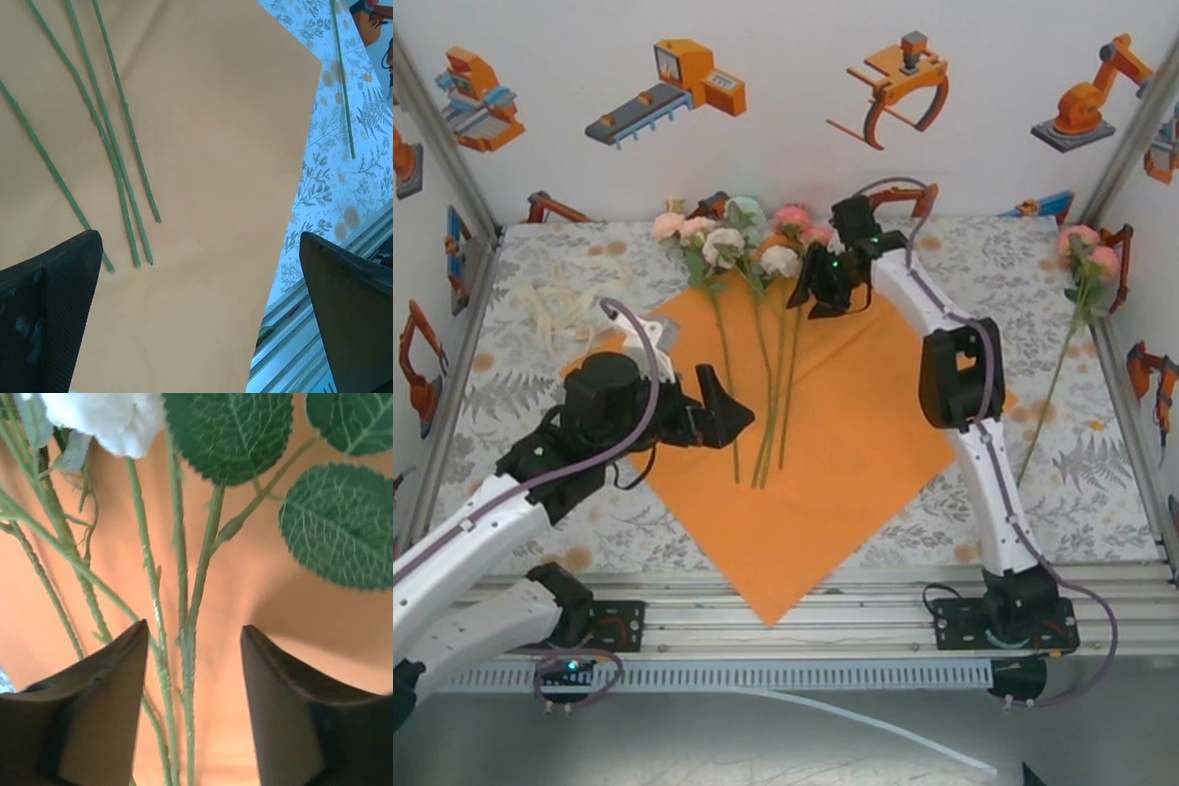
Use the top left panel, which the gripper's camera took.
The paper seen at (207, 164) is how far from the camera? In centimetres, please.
The depth is 39.6 cm.
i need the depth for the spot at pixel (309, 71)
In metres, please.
I'd say 0.533 m.
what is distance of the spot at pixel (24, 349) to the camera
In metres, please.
Maybe 0.086 m.
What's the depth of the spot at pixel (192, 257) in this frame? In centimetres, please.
Around 36.3 cm.
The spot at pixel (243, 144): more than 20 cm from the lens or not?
Yes.
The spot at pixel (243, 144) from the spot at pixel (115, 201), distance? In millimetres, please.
192 mm
